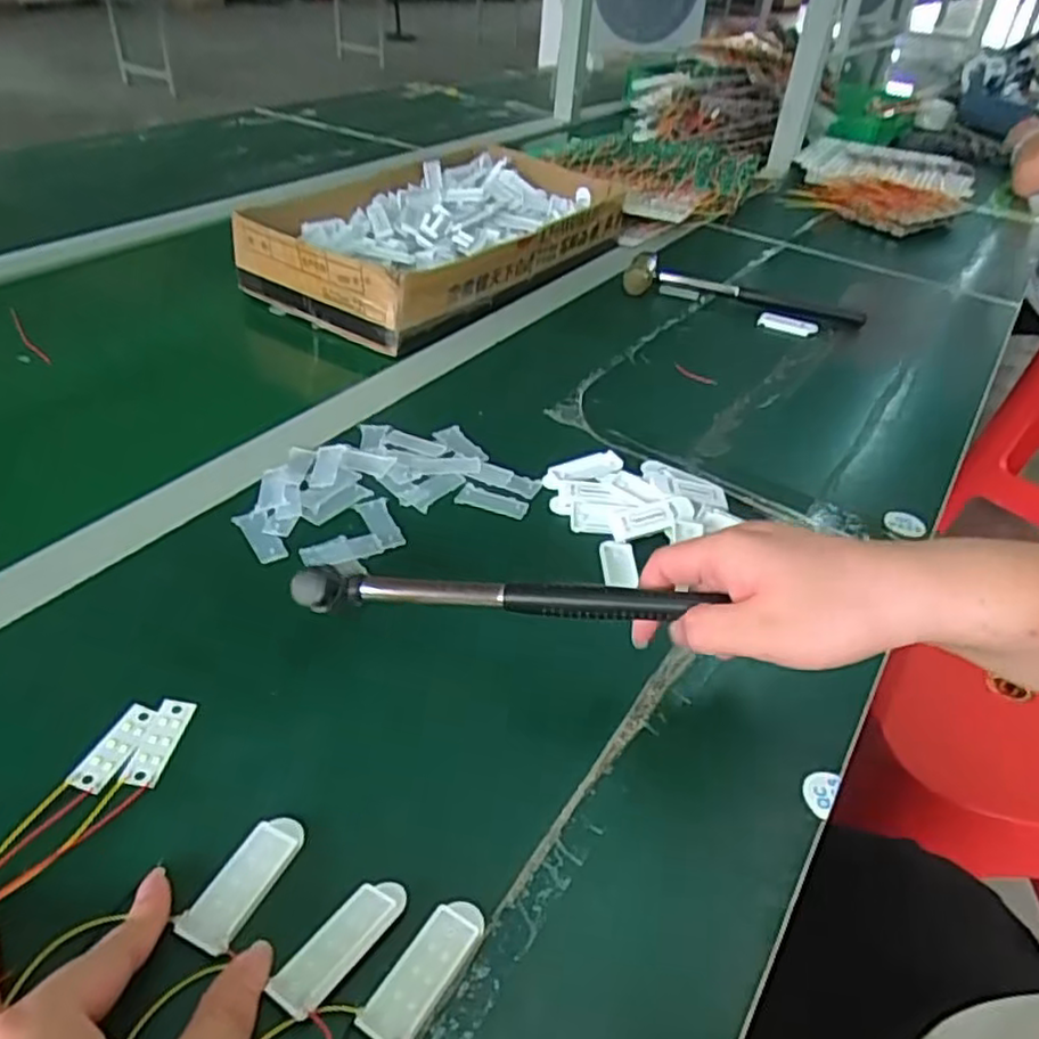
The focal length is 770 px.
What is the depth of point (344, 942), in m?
0.290
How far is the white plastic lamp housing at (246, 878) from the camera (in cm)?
31.3
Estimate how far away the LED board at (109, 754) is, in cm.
35.6
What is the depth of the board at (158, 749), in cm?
36.3
